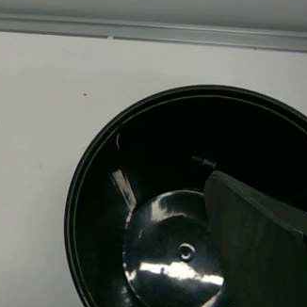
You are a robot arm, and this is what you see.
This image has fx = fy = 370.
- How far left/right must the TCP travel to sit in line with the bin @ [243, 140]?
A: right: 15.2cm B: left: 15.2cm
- A: right: 15.2cm
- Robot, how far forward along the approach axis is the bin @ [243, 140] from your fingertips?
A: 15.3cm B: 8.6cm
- A: 15.3cm
